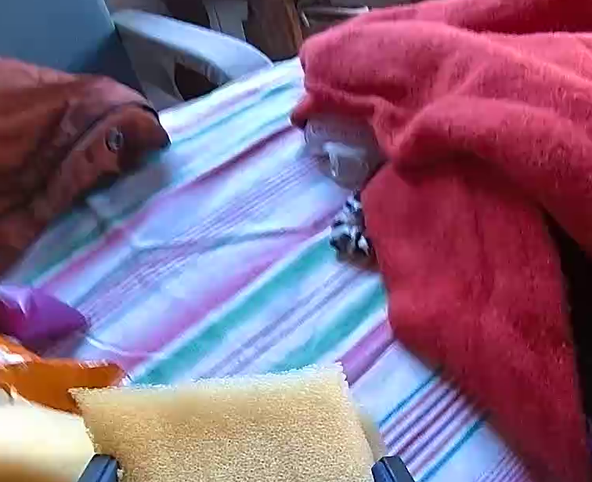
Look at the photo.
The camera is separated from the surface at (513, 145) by 6.9 inches.
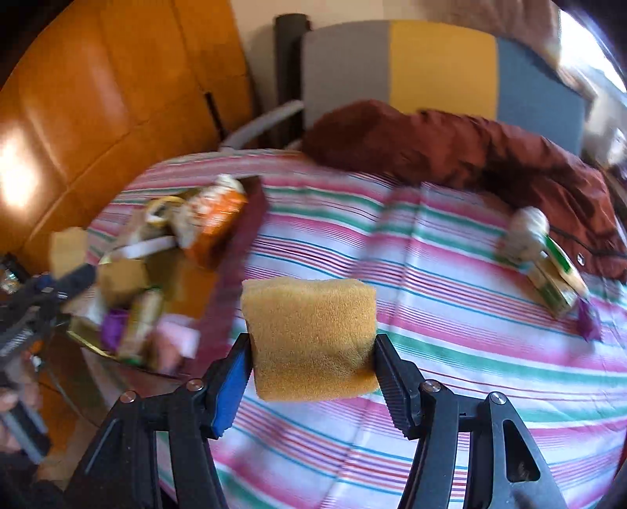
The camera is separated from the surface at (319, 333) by 4.0 inches.
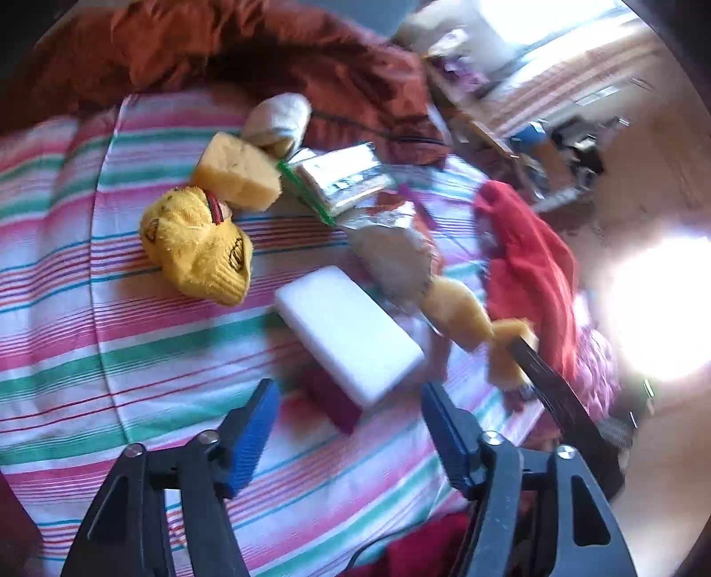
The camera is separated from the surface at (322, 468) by 6.8 inches.
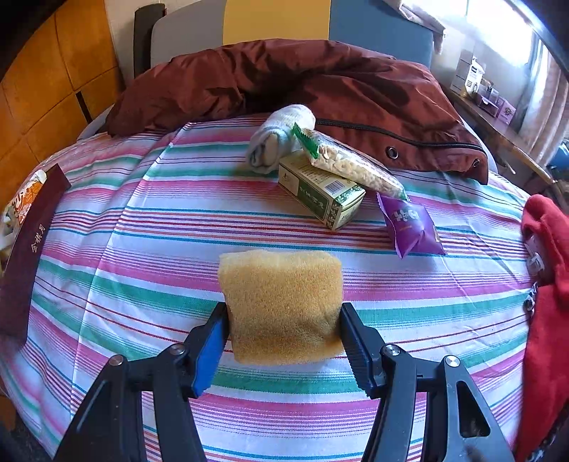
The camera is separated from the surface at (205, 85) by 8.2 inches.
